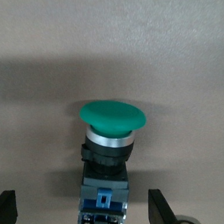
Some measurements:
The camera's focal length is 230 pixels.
Q: How would you describe where the button near (106, 163) is, relative to the fingers, on all three gripper axes, in centimetres? No need to be exact.
A: Right: 2 cm, up: 3 cm, back: 3 cm.
